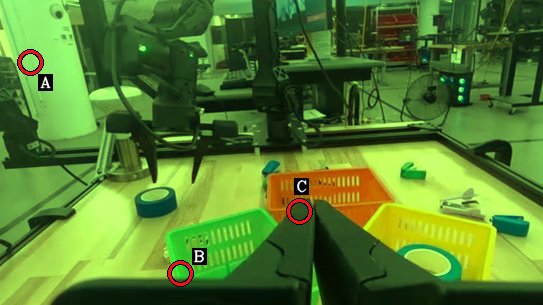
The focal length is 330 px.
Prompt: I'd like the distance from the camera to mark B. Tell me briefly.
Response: Maybe 1.0 feet.

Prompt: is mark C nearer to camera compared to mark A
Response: Yes.

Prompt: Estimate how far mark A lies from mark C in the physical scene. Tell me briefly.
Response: approx 12.5 feet

